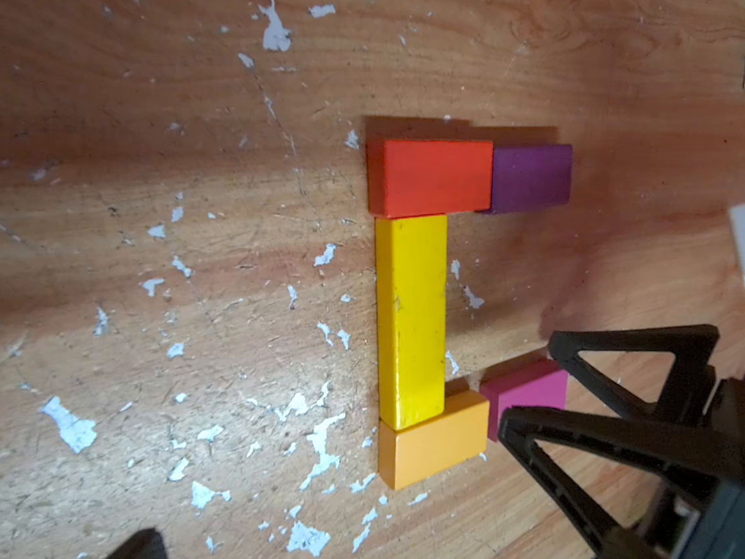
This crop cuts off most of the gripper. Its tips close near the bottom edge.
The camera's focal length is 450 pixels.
Query: the 3d offset from hand to the yellow bar located at (406, 238) in hand frame
[A] right: 1.1 centimeters, down: 2.5 centimeters, forward: 11.5 centimeters
[B] right: 1.1 centimeters, up: 2.5 centimeters, forward: 11.5 centimeters
Result: B
Query: How far must I translate sideways so my jaws align with the purple block located at (530, 169)?
[A] left: 7.3 centimeters
[B] right: 7.3 centimeters
Result: B
Query: How far forward of the tool tip is the orange block located at (429, 177), along the tool axis?
[A] 17.7 centimeters
[B] 12.4 centimeters
Result: B
Query: do i go right to grab the orange block located at (429, 177)?
[A] No
[B] Yes
Result: B
Query: How far forward is the purple block located at (530, 169), measured from the fingertips along where the gripper points?
[A] 23.1 centimeters
[B] 15.9 centimeters
Result: B
